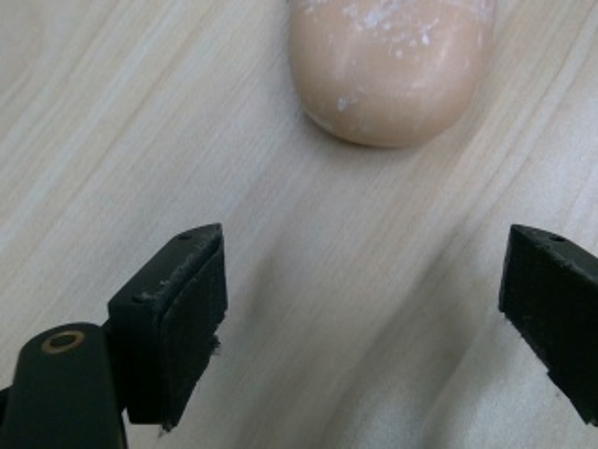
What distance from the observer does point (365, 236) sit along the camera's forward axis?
12.1 cm

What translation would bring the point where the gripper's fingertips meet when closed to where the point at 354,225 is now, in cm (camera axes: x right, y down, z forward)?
(-0.1, -0.7, 0.9)

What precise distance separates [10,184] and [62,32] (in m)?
0.054

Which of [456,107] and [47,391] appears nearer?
[47,391]

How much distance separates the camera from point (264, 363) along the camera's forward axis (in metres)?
0.118

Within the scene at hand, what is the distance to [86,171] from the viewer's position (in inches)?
5.26

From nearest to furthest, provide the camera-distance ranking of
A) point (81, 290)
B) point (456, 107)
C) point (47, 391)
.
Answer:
point (47, 391) < point (456, 107) < point (81, 290)

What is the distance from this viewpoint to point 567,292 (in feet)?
0.231

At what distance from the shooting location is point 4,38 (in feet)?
0.476

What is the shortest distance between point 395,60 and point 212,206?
68mm

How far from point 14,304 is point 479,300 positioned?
14.0 centimetres

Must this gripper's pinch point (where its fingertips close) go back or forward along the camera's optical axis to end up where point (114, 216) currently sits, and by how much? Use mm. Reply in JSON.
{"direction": "forward", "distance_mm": 18}

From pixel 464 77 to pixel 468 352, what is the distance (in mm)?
76

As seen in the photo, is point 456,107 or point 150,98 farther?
point 150,98

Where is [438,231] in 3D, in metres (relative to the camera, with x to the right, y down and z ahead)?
(0.042, 0.002, 0.119)

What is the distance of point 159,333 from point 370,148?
8.4cm

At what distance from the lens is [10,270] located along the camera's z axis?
13.1 centimetres

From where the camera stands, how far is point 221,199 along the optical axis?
0.128 m

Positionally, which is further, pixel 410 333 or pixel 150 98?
pixel 150 98

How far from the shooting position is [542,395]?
0.109 metres

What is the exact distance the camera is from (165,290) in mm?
68

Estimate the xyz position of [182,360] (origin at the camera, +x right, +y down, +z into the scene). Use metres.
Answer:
(-0.020, 0.024, 0.073)

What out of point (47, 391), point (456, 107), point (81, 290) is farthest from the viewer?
point (81, 290)

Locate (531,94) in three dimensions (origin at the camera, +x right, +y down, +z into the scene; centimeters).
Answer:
(7.4, -4.1, 12.3)

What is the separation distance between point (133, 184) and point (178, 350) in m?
0.076

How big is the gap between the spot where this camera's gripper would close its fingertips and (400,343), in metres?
0.029

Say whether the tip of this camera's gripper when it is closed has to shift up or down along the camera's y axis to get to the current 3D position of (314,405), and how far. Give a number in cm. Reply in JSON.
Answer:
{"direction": "down", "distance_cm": 4.4}
